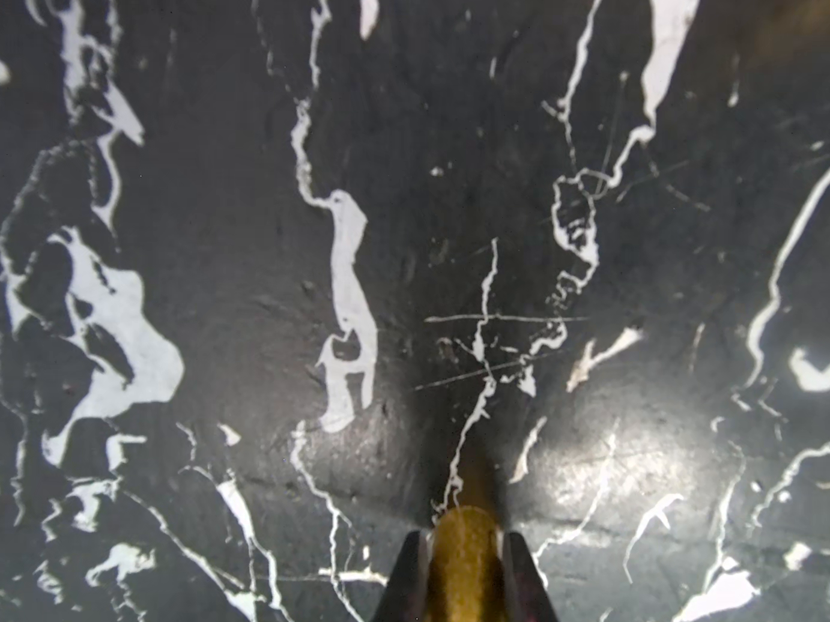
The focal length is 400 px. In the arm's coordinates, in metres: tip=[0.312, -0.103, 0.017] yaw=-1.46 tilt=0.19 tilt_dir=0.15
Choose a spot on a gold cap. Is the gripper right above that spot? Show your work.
Gold cap: pixel (464, 589)
Going straight down, the gripper lands at: (473, 556)
Error right in the image ≈ -0.002 m
Error up in the image ≈ 0.007 m (measured parallel to the ground, though from here the point appears below the landing spot)
Image right, in the arm's axes = (cos(yaw), sin(yaw)) = (cos(-1.46), sin(-1.46)) = (0.111, -0.994)
Image up, in the arm's axes = (-sin(yaw), cos(yaw)) = (0.994, 0.111)
Move = error right × image right + error up × image up = -0.002 × (0.111, -0.994) + 0.007 × (0.994, 0.111) = (0.007, 0.003) m
Goal = tip + move = (0.312, -0.103) + (0.007, 0.003) = (0.319, -0.100) m
Distance to move = √(0.007² + 0.003²) = 0.008 m
Lined up (within 0.02 m)? 0.008 < 0.02, so yes
